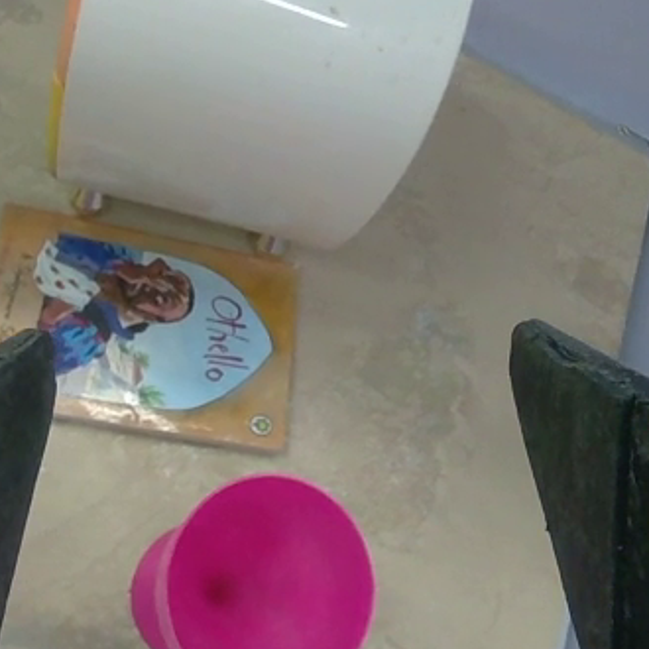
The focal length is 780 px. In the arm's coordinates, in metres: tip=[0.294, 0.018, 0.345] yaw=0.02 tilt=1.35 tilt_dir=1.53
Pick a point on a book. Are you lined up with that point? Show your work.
Book: at (172, 331)
Going straight down, the gripper lands at: (123, 524)
Gap right in the picture ≈ 0.020 m
Gap up in the picture ≈ 0.116 m
Picture right, in the arm's axes = (cos(yaw), sin(yaw)) = (cos(0.02), sin(0.02)) = (1.000, 0.020)
Picture up, in the arm's axes = (-sin(yaw), cos(yaw)) = (-0.020, 1.000)
Move = gap right × picture right + gap up × picture up = 0.020 × (1.000, 0.020) + 0.116 × (-0.020, 1.000) = (0.018, 0.116) m
New position = tip + move = (0.294, 0.018) + (0.018, 0.116) = (0.312, 0.134) m
Length of the move = √(0.018² + 0.116²) = 0.117 m
Lined up (within 0.02 m)? 0.117 ≥ 0.02, so no
